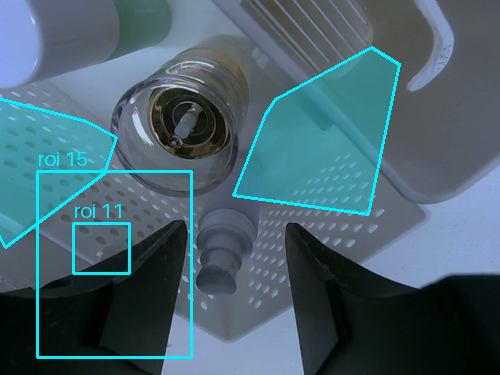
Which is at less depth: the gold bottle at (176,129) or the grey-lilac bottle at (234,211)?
gold bottle
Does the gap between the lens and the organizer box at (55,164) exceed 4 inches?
yes
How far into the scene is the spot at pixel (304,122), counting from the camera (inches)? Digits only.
7.7
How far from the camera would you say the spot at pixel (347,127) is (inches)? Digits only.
2.4
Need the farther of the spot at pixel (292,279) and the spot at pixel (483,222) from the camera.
spot at pixel (483,222)
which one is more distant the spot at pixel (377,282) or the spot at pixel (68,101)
spot at pixel (68,101)
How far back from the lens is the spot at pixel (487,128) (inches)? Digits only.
2.7
